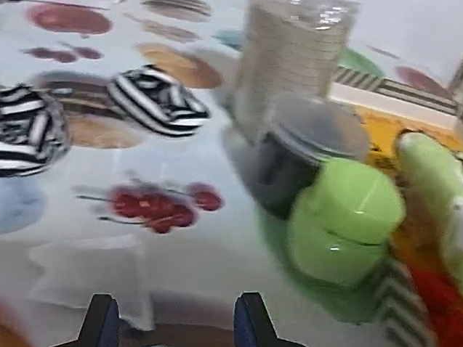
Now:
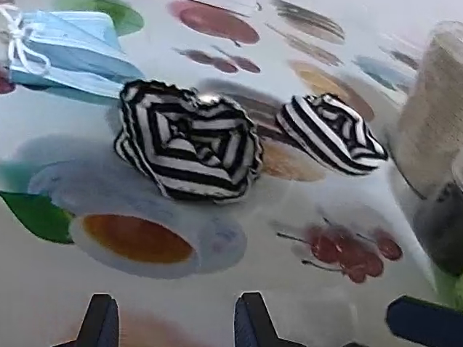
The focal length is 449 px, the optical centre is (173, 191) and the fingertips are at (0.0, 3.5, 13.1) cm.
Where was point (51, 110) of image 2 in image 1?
out of view
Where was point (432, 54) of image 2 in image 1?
[249, 10]
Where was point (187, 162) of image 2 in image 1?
out of view
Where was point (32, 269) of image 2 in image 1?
out of view
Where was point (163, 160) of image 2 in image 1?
out of view
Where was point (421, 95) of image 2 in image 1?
[248, 51]
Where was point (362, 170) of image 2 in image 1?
[182, 130]
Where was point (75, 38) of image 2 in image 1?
out of view
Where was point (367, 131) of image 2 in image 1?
[187, 94]
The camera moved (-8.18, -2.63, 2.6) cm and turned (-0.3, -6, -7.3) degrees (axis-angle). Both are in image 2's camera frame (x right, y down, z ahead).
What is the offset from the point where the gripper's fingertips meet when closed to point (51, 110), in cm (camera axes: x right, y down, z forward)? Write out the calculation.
Same point in image 1: out of view, so can't triangulate
Depth by eye ≈ 25.5 cm
Right of the camera ≈ -7.1 cm
Down from the camera ≈ -4.8 cm
From the fingertips = (right, down, depth) − fingertips = (-7.1, -4.8, 25.5) − (0.0, 3.5, 13.1) = (-7.1, -8.3, 12.4) cm
Would closing now pinch that exact spot? no
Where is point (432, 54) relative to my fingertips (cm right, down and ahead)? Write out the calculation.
Same point in image 1: (249, 10)
Lens distortion: too large to triangulate
Depth by eye ≈ 27.2 cm
Right of the camera ≈ 18.5 cm
Down from the camera ≈ -9.8 cm
From the fingertips = (right, down, depth) − fingertips = (18.5, -9.8, 27.2) − (0.0, 3.5, 13.1) = (18.5, -13.3, 14.1) cm
Would closing now pinch that exact spot? no
